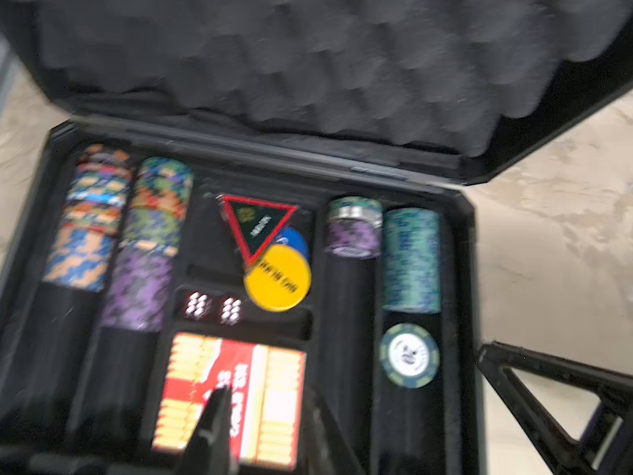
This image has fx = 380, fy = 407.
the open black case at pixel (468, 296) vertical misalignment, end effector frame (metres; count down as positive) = 0.099
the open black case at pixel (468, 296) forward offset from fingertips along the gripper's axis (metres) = 0.146
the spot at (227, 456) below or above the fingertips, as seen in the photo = below
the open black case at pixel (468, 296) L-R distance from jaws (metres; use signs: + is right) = 0.139
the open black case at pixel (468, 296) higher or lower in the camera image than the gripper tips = higher
